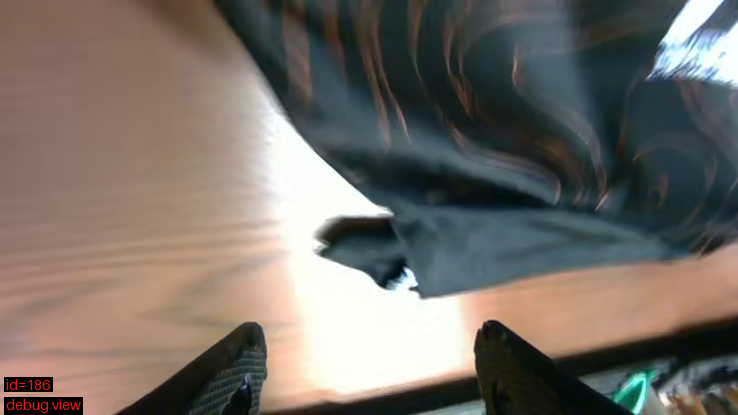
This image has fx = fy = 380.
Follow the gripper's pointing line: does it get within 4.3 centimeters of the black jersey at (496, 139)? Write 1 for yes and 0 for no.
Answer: 0
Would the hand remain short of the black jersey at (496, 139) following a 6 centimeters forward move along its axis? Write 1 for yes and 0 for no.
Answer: 1
